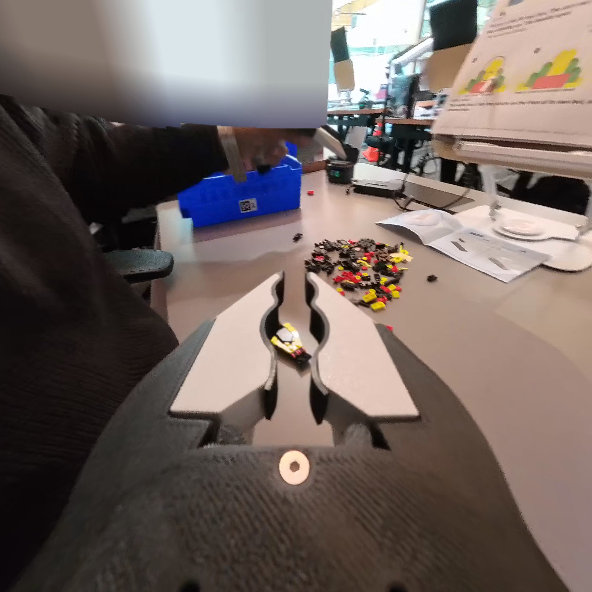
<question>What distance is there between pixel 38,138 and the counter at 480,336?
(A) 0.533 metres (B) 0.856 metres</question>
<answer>A</answer>
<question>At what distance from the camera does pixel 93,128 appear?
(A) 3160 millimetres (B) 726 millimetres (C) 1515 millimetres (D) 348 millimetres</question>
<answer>D</answer>
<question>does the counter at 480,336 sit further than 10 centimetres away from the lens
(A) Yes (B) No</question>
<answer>A</answer>
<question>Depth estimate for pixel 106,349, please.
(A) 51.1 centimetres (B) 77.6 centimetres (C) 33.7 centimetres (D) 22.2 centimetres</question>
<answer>D</answer>
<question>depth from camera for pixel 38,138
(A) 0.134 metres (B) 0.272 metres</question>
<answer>B</answer>
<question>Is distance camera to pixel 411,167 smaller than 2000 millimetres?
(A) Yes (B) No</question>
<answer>B</answer>
